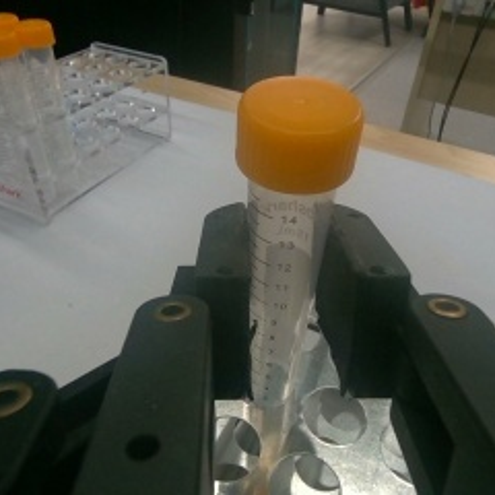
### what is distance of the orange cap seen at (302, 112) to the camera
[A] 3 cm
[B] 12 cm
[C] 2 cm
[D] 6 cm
D

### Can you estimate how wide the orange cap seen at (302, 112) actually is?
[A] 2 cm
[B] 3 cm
A

